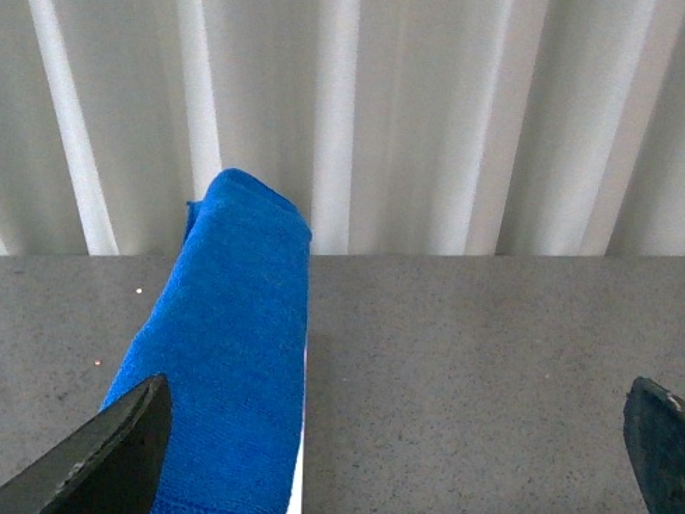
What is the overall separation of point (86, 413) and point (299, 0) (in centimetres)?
44.9

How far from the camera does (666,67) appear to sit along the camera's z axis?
0.637 m

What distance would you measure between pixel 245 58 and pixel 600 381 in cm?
48.3

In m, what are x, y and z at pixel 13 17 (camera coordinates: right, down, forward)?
(-0.340, -0.247, 0.582)

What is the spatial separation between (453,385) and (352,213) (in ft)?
0.854

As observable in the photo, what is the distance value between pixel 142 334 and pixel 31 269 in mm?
479

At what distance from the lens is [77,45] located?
56.5 centimetres

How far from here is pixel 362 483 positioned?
415 millimetres

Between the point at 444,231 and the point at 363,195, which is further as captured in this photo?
the point at 444,231

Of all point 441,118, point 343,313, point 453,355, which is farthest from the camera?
point 441,118

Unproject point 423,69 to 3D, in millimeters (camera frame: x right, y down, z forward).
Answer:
(92, -212, 641)

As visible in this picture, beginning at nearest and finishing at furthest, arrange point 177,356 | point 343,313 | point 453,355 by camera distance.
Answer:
point 177,356
point 453,355
point 343,313

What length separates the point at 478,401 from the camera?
49.8 centimetres

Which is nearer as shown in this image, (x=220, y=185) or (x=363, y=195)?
(x=220, y=185)

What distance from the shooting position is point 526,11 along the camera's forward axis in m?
0.585

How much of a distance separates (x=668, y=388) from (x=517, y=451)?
0.188 metres

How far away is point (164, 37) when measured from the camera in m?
0.602

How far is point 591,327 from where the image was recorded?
0.606 meters

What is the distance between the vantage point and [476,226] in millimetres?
716

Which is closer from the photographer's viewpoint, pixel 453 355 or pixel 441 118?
pixel 453 355

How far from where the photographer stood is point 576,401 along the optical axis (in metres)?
0.504

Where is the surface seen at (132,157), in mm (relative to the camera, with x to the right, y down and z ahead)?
(-244, -115, 654)

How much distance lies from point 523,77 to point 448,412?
1.245 feet
